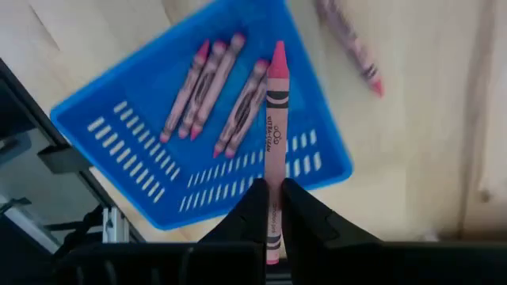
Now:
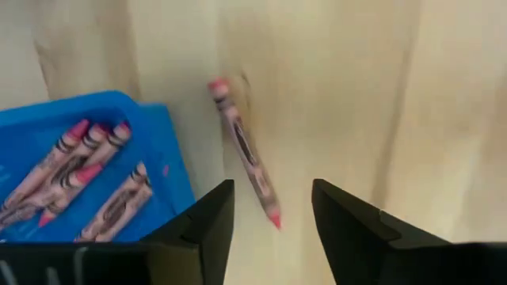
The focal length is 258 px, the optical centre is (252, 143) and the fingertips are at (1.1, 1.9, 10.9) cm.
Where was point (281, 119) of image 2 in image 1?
out of view
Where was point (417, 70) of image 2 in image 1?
out of view
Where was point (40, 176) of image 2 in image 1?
[186, 97]
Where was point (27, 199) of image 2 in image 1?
[180, 119]
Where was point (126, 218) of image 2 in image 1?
[251, 117]
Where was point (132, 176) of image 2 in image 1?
[252, 75]
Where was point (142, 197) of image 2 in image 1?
[261, 94]
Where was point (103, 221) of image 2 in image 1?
[235, 124]
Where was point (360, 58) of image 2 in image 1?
out of view
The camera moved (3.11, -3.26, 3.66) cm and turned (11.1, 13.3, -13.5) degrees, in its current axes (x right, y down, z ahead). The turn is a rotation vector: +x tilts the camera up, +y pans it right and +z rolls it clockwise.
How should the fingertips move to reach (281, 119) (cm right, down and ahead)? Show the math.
Same point in image 1: out of view, so can't triangulate
Depth by eye ≈ 13.5 cm
Right of the camera = (x − centre x) × depth ÷ focal length = (281 − 252) × 13.5 ÷ 258 = 1.5 cm
Down from the camera = (y − centre y) × depth ÷ focal length = (119 − 143) × 13.5 ÷ 258 = -1.3 cm
From the fingertips = (right, down, depth) − fingertips = (1.5, -1.3, 13.5) − (1.1, 1.9, 10.9) = (0.4, -3.2, 2.6) cm
Between the fingers? no
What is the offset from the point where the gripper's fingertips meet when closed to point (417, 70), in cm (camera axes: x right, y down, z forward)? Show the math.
Same point in image 1: out of view, so can't triangulate
Depth by eye ≈ 12.4 cm
Right of the camera = (x − centre x) × depth ÷ focal length = (417 − 252) × 12.4 ÷ 258 = 7.9 cm
Down from the camera = (y − centre y) × depth ÷ focal length = (70 − 143) × 12.4 ÷ 258 = -3.5 cm
From the fingertips = (right, down, depth) − fingertips = (7.9, -3.5, 12.4) − (1.1, 1.9, 10.9) = (6.8, -5.4, 1.5) cm
Between the fingers? no
